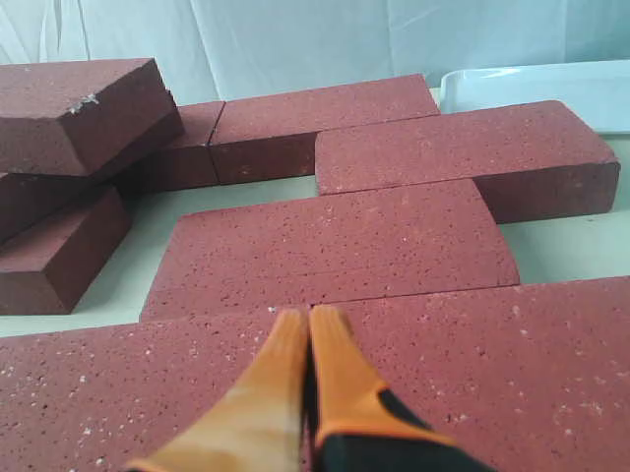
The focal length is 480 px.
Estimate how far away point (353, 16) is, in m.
0.649
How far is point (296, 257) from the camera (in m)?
0.330
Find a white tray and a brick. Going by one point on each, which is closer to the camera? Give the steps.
White tray: pixel (594, 88), depth: about 57.9 cm
Brick: pixel (536, 162), depth: about 38.2 cm
Comparison: 38.2 < 57.9
Closer: brick
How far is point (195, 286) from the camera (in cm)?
32.3
